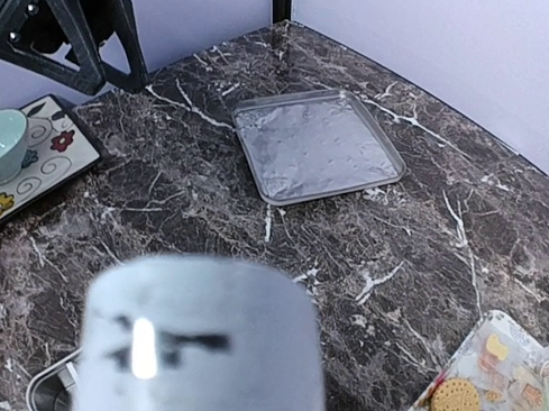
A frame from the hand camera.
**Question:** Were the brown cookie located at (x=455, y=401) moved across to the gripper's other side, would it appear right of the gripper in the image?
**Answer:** no

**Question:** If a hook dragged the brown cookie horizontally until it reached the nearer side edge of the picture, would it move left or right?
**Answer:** right

